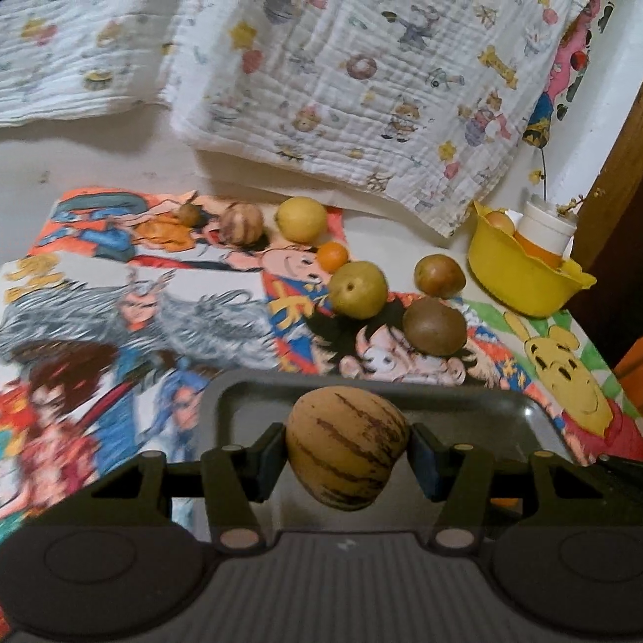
Operator: Suppose the brown kiwi-like fruit at [436, 329] gets flicked horizontally so it crosses the whole picture before leaving. Does it go right or left?
Robot: left
Operator: Should someone behind the camera, looking the same way, grab the brown kiwi-like fruit at [436, 329] with their right or left hand if they want to reach across their body?
Robot: left
